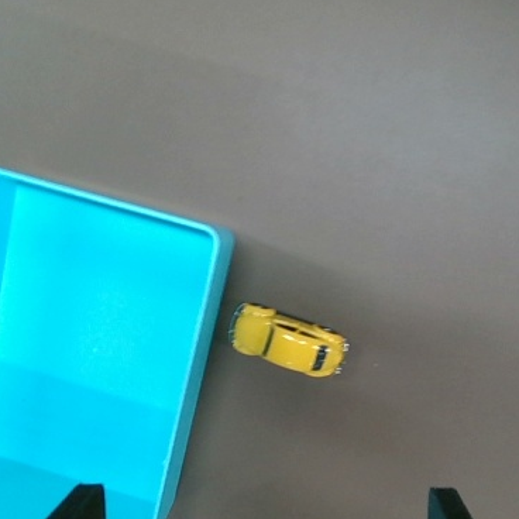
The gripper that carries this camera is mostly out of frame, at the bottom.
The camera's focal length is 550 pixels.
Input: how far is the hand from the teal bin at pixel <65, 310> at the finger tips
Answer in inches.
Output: The fingertips are 17.7 in from the teal bin at pixel <65, 310>.
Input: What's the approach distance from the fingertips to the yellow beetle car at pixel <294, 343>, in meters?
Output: It's 0.329 m.
